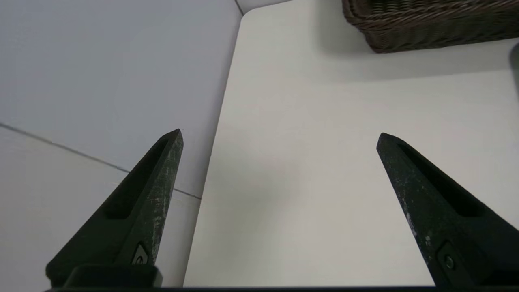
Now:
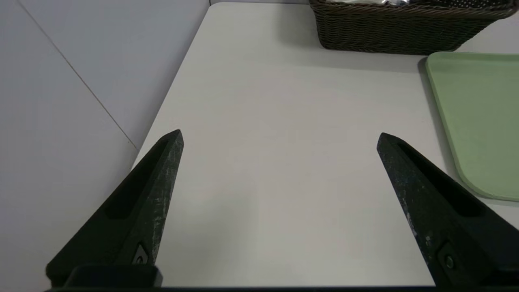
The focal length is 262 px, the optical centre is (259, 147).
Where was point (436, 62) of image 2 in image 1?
out of view
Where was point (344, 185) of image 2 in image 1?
[405, 238]
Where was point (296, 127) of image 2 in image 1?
[347, 167]
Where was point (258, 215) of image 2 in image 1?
[314, 272]
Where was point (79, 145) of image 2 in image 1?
hidden
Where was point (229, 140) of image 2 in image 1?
[280, 187]
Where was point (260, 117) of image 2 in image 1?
[308, 157]
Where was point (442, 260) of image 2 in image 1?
on the gripper
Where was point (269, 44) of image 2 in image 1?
[310, 58]
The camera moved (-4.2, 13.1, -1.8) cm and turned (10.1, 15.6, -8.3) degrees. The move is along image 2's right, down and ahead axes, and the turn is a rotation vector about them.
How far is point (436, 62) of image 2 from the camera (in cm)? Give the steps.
In image 1: out of view, so can't triangulate
Depth: about 44.0 cm
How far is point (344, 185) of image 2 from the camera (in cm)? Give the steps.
In image 1: (405, 238)
Lens distortion: small
With the camera's turn undone = (405, 238) rotated by (-10.1, -15.6, 8.3) degrees = (313, 297)
Shift in y = 297 - 185 = 112 px
Pixels from centre = 297 - 147 = 150 px
Depth = (focal length * move down - pixels from centre * move ahead) / shift = (262 * 13.1 - 150 * (-1.8)) / 112 = (3432.2 - (-270)) / 112 = 3702.2 / 112 = 33.1 cm
